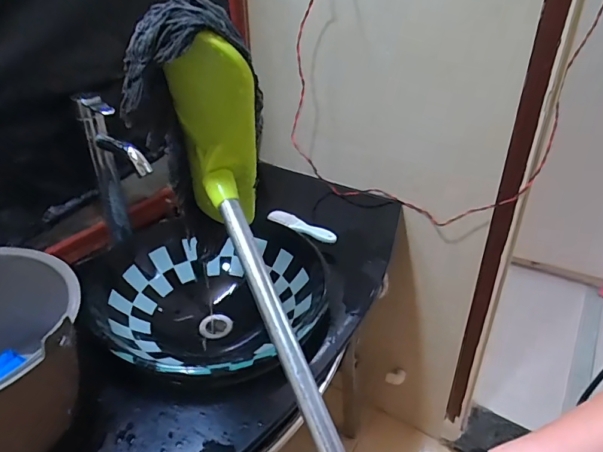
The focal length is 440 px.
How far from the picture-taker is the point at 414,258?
3.617 feet

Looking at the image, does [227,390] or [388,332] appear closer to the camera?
[227,390]

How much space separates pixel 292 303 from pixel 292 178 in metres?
0.479

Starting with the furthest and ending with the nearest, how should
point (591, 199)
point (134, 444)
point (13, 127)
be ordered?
point (591, 199) → point (13, 127) → point (134, 444)

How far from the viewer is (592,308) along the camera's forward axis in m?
1.698

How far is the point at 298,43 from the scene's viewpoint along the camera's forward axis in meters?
0.912

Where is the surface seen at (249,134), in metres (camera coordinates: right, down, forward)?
(-0.056, -0.098, 0.478)

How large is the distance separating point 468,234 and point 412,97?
41.2 centimetres

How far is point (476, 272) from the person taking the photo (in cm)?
109.0

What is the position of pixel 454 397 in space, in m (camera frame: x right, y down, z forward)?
(0.447, 0.501, 1.291)

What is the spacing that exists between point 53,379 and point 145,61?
1.405ft

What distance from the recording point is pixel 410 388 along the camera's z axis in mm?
1298

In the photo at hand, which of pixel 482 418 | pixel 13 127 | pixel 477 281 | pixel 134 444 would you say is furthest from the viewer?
pixel 482 418

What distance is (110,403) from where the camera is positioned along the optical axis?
61.4 centimetres

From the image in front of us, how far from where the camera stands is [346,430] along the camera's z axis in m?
1.370

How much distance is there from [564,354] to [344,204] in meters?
1.090

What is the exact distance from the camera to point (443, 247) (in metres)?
1.056

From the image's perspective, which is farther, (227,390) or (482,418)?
(482,418)

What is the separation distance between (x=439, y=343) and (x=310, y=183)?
1.879 feet

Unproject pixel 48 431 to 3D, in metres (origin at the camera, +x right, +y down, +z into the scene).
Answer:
(-0.315, 0.256, 0.552)

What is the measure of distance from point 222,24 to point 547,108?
661 mm

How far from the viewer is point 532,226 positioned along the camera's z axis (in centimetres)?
187.0
